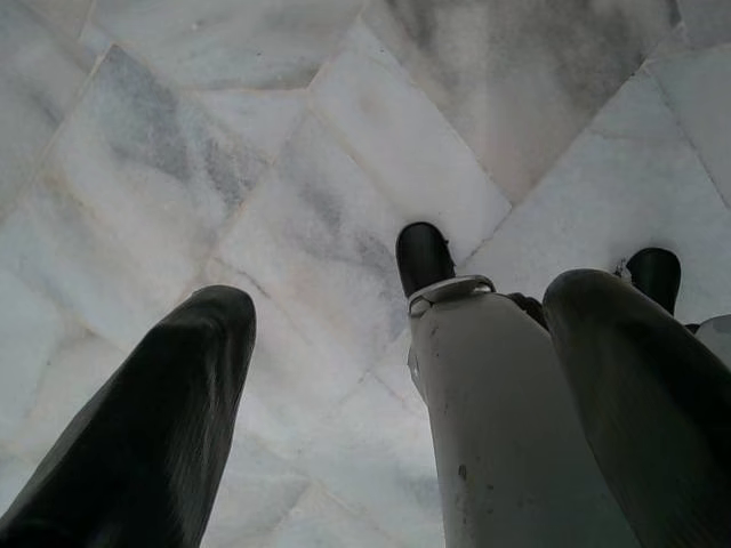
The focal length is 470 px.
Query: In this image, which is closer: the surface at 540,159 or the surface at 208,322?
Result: surface at 208,322
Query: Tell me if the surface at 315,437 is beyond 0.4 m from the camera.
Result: Yes
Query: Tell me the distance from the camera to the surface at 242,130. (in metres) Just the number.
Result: 0.603
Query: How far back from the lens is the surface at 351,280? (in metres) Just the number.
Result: 0.625
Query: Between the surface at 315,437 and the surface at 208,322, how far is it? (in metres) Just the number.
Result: 0.630
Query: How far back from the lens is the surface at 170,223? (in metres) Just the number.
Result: 0.630
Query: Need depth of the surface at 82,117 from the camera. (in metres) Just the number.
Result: 0.615
